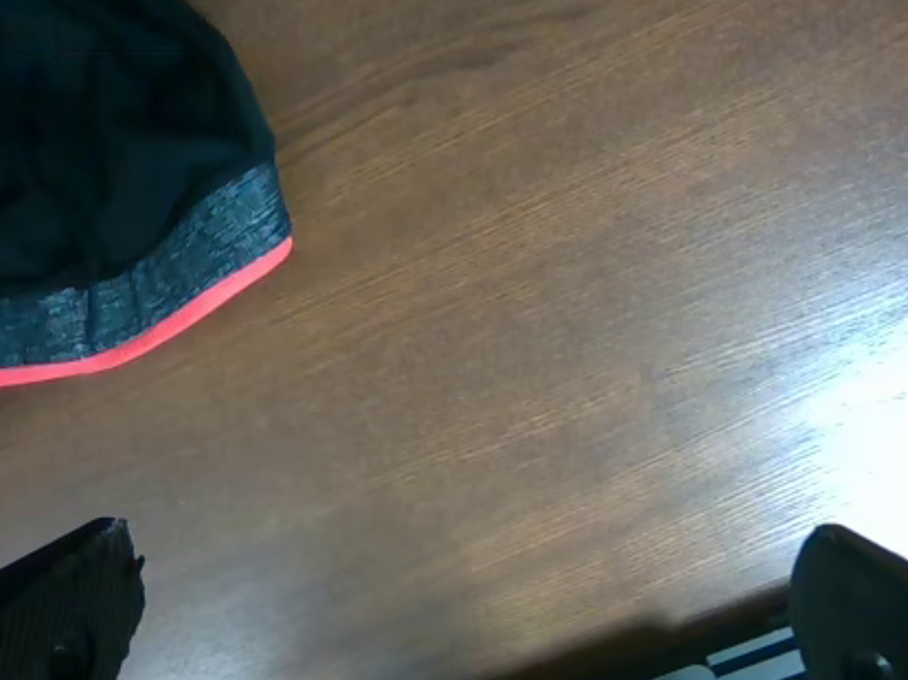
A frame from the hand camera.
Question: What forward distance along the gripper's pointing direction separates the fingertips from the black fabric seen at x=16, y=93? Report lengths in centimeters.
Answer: Approx. 29.6 cm.

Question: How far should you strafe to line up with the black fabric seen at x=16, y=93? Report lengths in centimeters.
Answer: 23.0 cm left.

